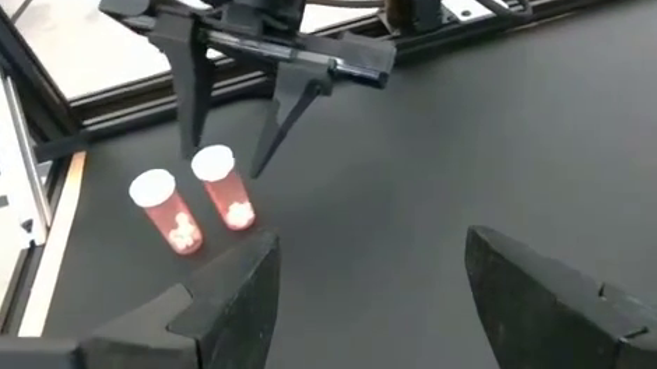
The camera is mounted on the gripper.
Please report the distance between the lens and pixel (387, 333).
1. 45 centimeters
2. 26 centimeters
2
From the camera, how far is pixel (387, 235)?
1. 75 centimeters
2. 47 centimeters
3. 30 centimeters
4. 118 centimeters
3
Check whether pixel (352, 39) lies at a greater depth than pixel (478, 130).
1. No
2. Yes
1
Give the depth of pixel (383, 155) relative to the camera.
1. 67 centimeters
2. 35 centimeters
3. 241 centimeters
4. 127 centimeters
2
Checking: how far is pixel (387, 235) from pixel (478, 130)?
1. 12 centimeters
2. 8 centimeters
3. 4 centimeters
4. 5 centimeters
1
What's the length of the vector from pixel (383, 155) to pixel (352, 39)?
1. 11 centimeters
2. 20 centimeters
1
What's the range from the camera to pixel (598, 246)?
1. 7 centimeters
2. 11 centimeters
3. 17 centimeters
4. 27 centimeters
4
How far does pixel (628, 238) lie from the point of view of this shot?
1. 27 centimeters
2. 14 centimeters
1
